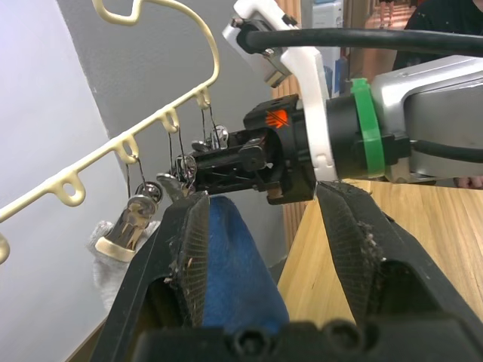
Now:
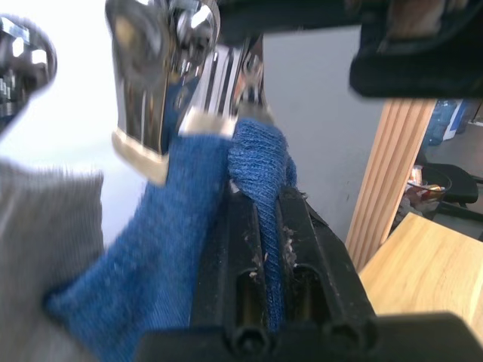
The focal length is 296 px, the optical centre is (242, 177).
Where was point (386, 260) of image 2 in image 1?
[313, 214]
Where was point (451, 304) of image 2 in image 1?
hidden
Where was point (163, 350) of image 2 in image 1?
on the gripper
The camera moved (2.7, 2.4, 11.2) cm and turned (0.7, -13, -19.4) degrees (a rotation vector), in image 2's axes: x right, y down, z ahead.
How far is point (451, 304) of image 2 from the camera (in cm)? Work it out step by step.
In image 1: hidden, so can't triangulate
Estimated depth ~ 29.1 cm
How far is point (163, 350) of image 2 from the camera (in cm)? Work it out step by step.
In image 1: it moves with the camera, so can't triangulate
Estimated depth ~ 4.8 cm
